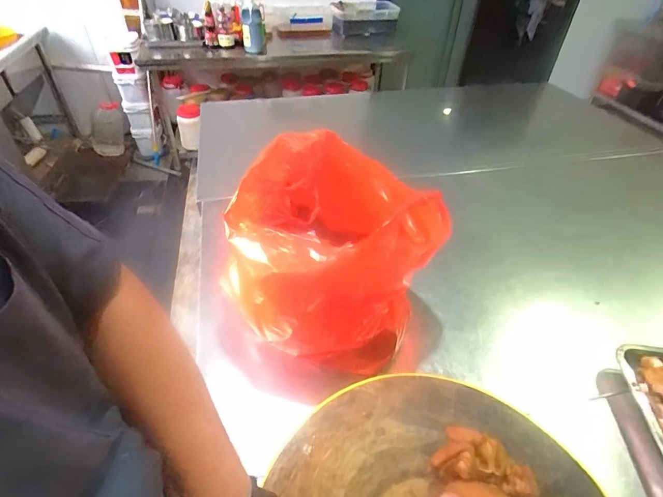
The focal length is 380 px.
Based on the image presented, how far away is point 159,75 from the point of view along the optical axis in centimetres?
224.8

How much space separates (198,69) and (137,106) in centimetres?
45.4

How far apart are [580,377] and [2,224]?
2.874 feet

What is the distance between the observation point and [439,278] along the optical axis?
93.5cm

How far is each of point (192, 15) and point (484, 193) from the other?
2022mm

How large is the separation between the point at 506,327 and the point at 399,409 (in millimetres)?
352

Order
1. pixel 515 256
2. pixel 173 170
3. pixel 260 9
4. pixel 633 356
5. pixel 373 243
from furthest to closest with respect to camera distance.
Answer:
pixel 173 170, pixel 260 9, pixel 515 256, pixel 633 356, pixel 373 243

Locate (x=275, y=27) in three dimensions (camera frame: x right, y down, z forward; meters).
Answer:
(-0.342, -1.347, 2.329)

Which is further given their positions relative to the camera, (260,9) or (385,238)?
(260,9)

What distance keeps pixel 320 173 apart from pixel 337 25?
193.1cm

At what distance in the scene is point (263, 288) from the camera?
2.094 feet

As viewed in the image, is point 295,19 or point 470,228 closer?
point 470,228

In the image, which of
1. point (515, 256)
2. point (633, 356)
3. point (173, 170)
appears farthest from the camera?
point (173, 170)

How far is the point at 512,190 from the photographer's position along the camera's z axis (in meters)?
1.120

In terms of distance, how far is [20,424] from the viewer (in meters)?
0.214

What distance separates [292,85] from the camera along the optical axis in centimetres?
259.4

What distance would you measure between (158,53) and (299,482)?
2.359 m

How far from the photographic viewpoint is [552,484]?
52.2 centimetres

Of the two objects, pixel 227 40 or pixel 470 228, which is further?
pixel 227 40

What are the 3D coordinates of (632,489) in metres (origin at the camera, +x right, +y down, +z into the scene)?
(0.467, 0.374, 0.594)

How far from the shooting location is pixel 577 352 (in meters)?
0.764

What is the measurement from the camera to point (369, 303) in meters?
0.640

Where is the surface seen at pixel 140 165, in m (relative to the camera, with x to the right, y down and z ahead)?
(-1.299, -0.564, 2.598)
